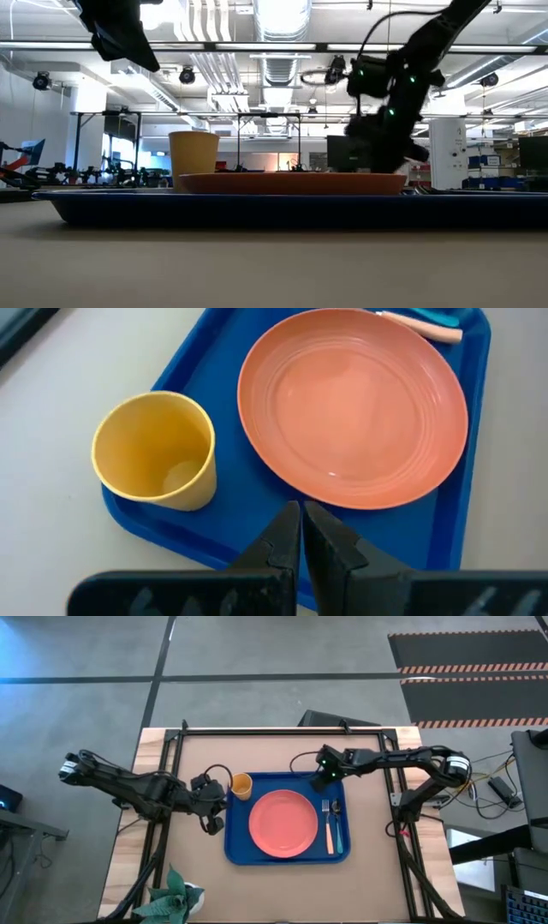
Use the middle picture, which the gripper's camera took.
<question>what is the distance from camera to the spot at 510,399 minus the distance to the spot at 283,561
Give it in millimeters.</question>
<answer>311</answer>
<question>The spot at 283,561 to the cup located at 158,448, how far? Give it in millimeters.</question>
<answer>235</answer>
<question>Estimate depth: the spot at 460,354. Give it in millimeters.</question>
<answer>387</answer>
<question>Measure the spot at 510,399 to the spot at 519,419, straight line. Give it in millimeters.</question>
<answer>30</answer>
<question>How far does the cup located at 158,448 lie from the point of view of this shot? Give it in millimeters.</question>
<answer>263</answer>
